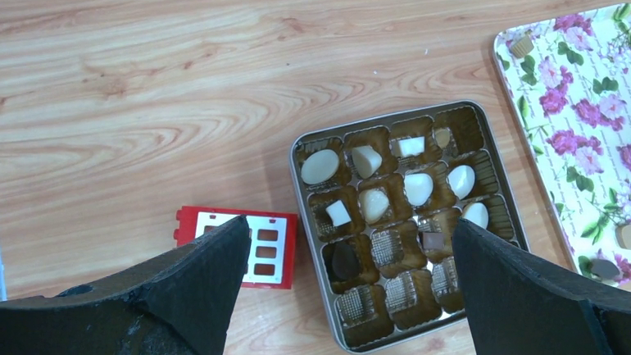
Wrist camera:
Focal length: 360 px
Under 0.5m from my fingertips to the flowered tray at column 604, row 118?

yes

